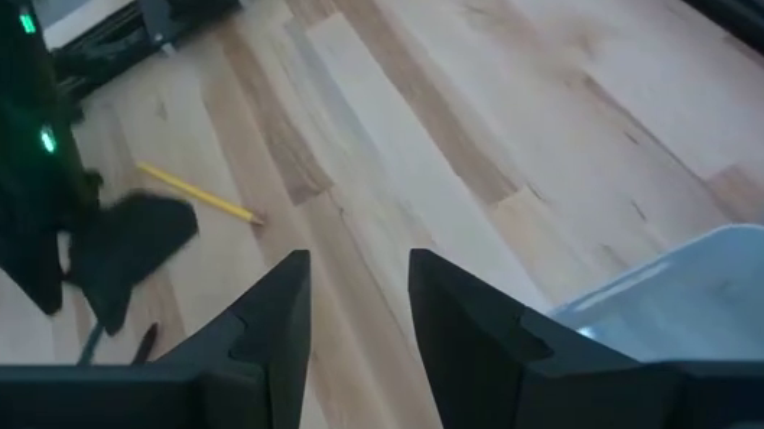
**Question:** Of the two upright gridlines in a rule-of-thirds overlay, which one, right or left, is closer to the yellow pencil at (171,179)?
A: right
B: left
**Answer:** B

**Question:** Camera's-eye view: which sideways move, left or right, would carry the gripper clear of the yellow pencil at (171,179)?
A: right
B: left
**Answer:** A

